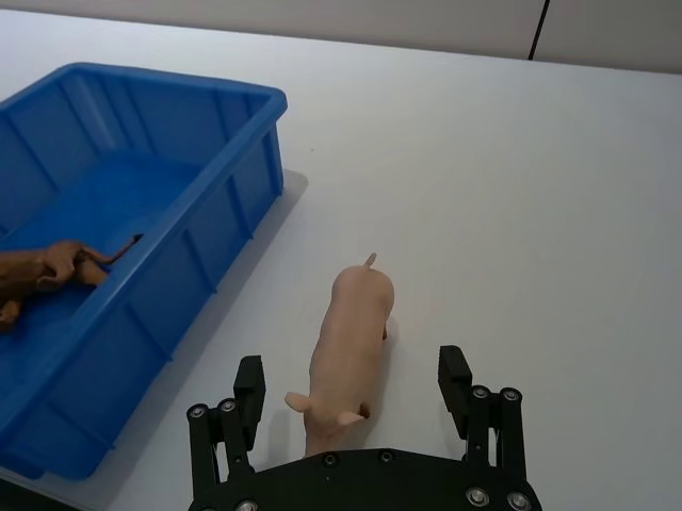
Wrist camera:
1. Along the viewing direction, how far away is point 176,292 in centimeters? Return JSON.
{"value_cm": 21.3}
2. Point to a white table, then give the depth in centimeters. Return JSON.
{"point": [533, 192], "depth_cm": 31.0}
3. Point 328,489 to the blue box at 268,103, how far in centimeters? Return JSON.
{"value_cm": 22.6}
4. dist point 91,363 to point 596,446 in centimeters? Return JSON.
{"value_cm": 22.2}
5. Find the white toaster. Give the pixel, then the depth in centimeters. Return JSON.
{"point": null, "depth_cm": null}
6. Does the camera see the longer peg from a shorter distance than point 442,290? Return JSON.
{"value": null}
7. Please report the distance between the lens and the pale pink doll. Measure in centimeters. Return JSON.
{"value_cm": 17.3}
